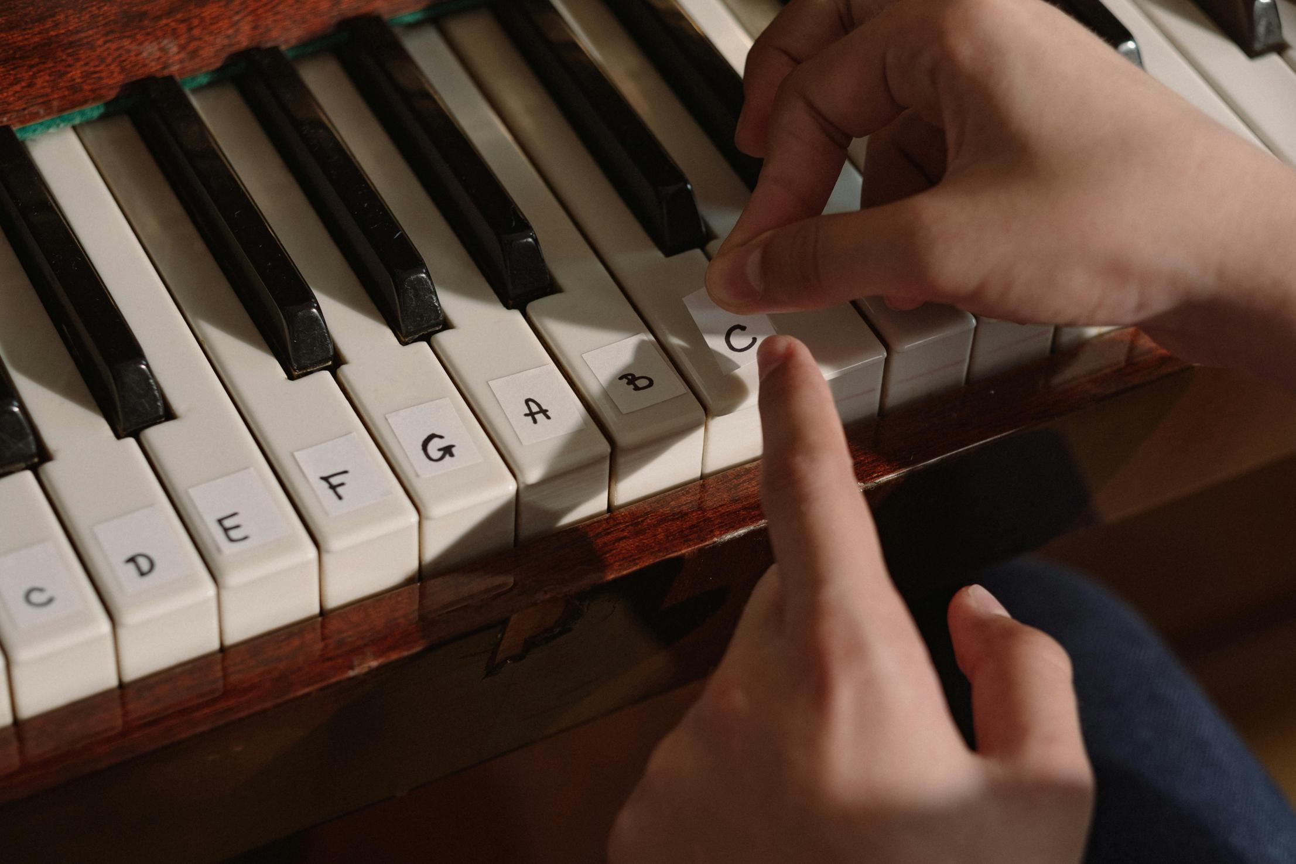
[request] Which is farther out, the surface at (455, 60) or the white piano key near (199, 420)? Tell me briefly.
[reply] The surface at (455, 60), I'd say.
[request] is the camera less than 100 cm away from the worn black key near (233, 225)
Yes or no?
[reply] Yes
[request] how far away is the white key sticker label near (634, 373) from the camera in this shot
Roughly is fine. Tell me briefly.
[reply] 49 cm or so.
[request] Straight-line distance, the white piano key near (199, 420) to the worn black key near (233, 225)? Roughly is fine. Tell me briefly.
[reply] Roughly 5 cm.
[request] Could you estimate how far the surface at (1187, 206) is from the camera? Roughly is fine. Tell me briefly.
[reply] 48 cm.
[request] Tell me how far into the scene the surface at (672, 250) sits, measured from the camera. Roughly is fine. Tell me briefly.
[reply] That's 52 cm.
